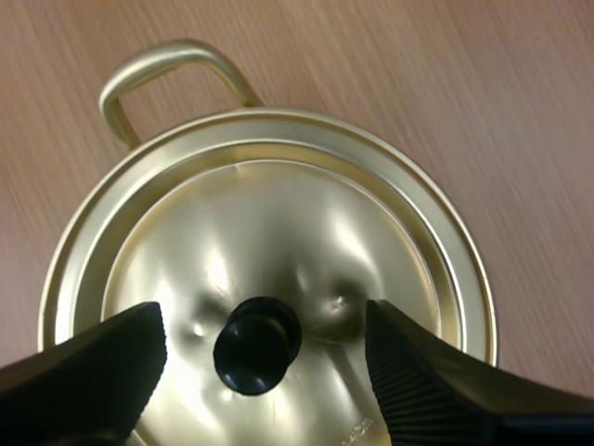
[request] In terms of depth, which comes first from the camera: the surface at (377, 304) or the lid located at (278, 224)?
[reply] surface at (377, 304)
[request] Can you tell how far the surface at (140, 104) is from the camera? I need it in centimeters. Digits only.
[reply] 21.5
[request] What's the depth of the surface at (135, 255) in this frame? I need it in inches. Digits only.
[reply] 5.8
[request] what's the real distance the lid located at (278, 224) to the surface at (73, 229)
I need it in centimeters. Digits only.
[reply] 8.0
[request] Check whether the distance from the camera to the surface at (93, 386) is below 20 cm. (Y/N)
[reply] Y.
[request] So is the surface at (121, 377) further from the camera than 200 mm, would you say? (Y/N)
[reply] N.
